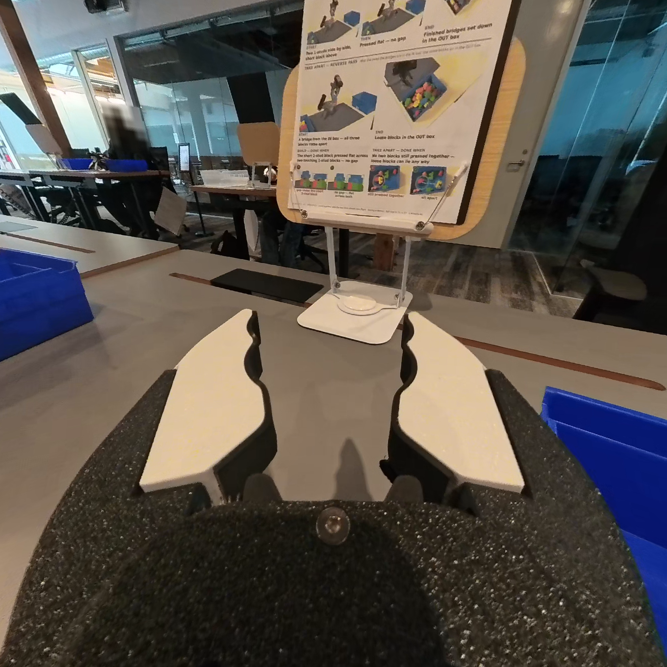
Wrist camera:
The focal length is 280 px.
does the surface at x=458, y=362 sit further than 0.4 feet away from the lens No.
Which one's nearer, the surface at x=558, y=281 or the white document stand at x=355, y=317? white document stand at x=355, y=317
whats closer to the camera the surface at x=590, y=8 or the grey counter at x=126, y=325 grey counter at x=126, y=325
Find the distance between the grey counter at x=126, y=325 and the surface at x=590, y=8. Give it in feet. 13.8
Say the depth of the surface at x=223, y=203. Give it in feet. 7.0
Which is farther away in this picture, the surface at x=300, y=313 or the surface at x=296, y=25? surface at x=296, y=25
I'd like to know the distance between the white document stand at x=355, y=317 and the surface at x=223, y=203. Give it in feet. 6.8
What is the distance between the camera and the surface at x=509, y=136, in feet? 9.6
